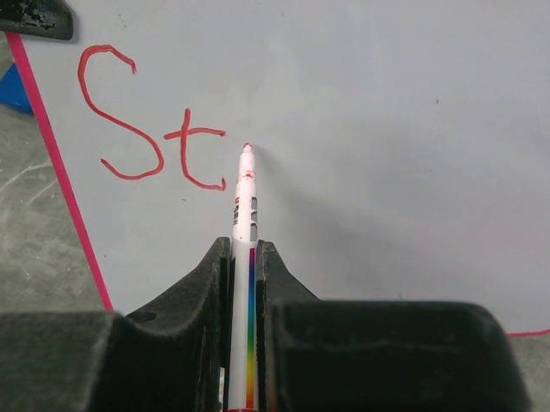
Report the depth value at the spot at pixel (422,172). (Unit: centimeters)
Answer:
23.2
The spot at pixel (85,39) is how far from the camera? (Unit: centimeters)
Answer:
16.4
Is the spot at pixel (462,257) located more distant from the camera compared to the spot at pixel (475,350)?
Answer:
yep
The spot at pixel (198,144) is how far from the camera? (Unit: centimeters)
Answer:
20.5
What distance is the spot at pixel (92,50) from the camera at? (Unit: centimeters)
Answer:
16.8
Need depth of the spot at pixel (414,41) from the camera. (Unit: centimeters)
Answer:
18.0
